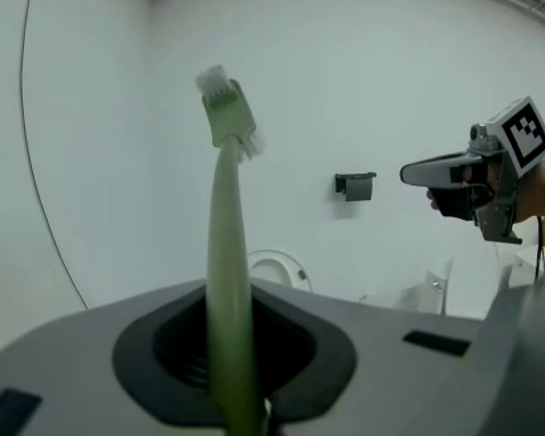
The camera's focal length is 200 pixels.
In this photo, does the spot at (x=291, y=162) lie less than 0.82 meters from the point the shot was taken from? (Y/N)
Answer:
N
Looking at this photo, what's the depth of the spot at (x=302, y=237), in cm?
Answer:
about 112.2 centimeters
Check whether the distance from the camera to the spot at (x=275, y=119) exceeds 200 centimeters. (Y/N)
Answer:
N
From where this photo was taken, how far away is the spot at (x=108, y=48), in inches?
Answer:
about 20.2 inches
